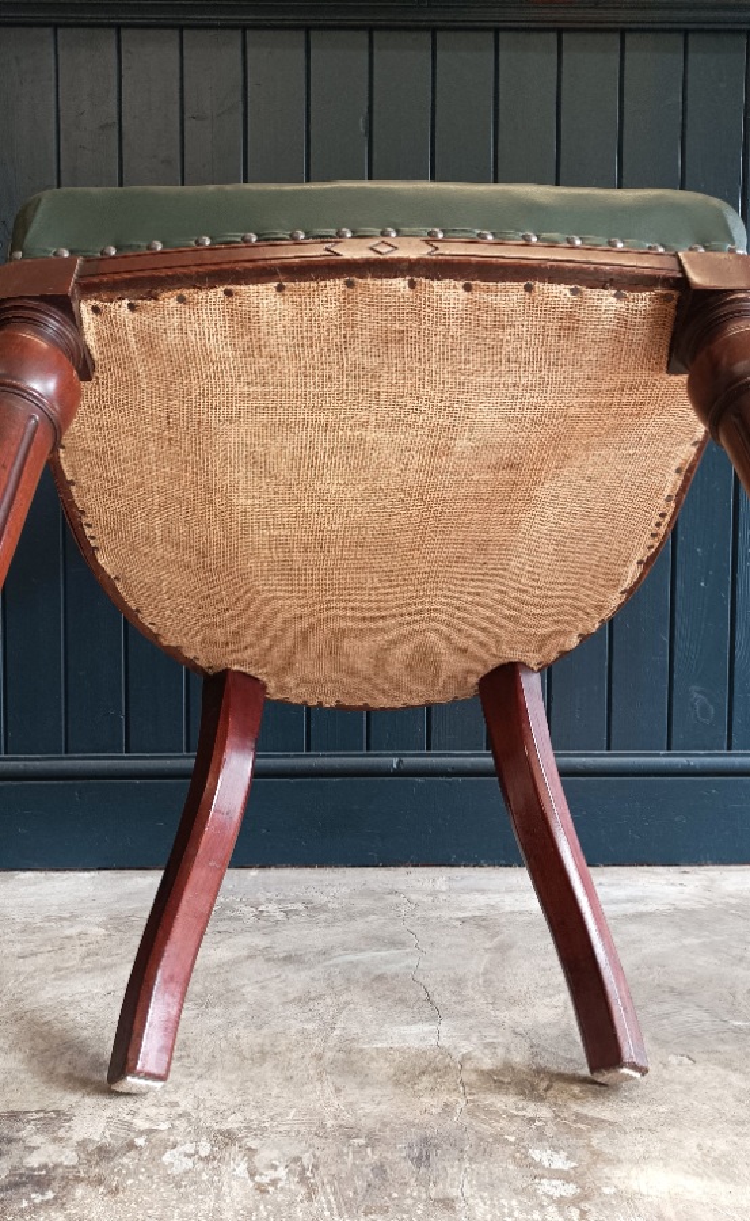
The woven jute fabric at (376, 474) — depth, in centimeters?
107
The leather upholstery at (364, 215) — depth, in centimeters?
94
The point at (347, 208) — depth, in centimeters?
94
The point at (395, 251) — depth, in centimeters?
93
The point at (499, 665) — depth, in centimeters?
125
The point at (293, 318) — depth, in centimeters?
95
